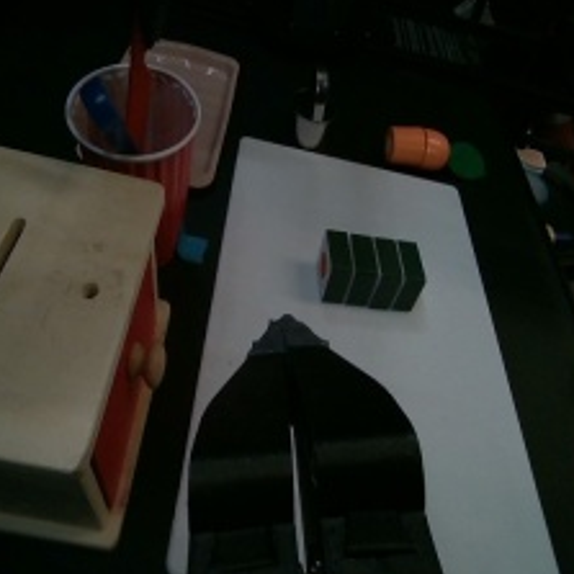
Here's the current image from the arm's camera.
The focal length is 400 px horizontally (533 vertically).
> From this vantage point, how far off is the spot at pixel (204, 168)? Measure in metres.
0.424 metres
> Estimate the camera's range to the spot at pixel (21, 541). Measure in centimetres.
23.9 centimetres
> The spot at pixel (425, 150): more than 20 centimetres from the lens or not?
yes
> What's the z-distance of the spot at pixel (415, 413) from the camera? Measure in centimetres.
32.3 centimetres
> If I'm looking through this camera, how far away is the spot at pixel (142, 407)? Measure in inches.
11.2 inches
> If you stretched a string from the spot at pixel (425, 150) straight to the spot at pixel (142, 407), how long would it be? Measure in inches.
15.2 inches
